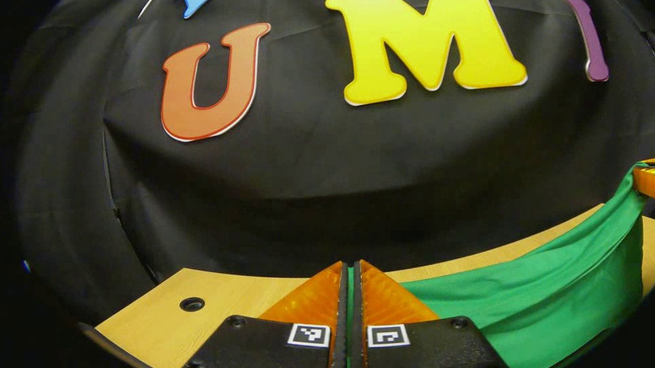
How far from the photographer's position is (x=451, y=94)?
0.866 feet

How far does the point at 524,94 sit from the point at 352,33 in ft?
1.051

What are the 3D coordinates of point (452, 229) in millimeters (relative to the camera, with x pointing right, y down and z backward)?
(214, 97, -326)

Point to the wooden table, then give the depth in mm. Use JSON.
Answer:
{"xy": [210, 302], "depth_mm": 313}

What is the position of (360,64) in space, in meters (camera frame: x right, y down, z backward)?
(0.047, -0.217, -0.295)

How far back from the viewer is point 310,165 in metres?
0.347

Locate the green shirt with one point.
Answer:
(533,315)

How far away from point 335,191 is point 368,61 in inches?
9.77

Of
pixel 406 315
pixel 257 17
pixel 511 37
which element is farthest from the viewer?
pixel 257 17

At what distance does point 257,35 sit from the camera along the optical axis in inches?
12.62

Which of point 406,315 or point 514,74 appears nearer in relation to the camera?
point 406,315

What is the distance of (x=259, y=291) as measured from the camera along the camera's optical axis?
1.157 feet

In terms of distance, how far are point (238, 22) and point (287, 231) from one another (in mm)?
519

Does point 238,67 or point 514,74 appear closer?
point 514,74

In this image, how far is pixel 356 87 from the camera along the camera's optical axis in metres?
0.305

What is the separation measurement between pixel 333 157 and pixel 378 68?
179 mm

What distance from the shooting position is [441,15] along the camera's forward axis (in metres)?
0.219

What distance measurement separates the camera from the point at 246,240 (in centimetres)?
41.5

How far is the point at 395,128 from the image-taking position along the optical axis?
12.05 inches
